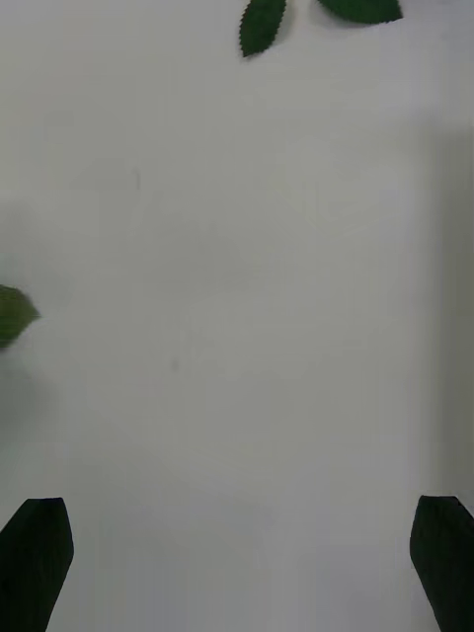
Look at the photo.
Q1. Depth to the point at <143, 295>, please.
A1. 27 cm

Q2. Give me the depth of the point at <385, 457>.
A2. 22 cm

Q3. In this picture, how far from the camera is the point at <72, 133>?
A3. 30 cm

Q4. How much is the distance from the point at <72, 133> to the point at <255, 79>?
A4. 15 cm

